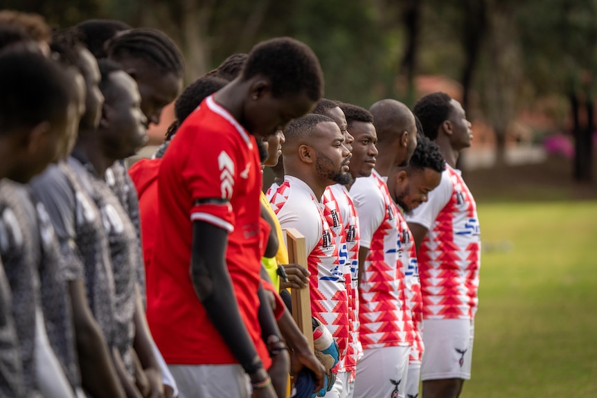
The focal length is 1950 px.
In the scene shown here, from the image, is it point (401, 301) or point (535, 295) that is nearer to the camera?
point (401, 301)

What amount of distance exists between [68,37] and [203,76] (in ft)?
9.26

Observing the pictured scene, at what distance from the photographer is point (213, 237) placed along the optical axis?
6973 mm

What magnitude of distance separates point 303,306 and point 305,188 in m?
1.40

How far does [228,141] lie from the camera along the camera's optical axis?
7.13 metres

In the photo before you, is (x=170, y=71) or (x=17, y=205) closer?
(x=17, y=205)

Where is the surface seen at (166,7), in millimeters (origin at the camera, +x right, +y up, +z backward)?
(-5127, 7455, -75687)

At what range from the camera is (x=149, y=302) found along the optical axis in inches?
298

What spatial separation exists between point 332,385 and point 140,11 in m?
64.0

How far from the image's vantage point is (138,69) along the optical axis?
8219 millimetres

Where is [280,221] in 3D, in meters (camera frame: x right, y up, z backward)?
(-0.10, -0.13, -11.04)

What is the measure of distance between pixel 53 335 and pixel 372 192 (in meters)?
7.02

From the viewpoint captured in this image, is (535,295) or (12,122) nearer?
(12,122)

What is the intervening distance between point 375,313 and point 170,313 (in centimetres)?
509

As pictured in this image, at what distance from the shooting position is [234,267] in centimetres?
741

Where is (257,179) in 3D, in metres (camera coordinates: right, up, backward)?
(-0.16, 0.08, -7.55)

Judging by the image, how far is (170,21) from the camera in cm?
7619

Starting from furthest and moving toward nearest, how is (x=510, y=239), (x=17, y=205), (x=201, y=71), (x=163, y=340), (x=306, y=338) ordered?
(x=201, y=71)
(x=510, y=239)
(x=306, y=338)
(x=163, y=340)
(x=17, y=205)

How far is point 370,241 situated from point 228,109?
520 centimetres

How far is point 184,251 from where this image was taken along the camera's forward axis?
286 inches

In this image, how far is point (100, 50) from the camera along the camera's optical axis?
28.6 feet

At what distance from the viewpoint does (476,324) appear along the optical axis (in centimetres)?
2906

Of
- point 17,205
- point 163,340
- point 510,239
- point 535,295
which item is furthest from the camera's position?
point 510,239
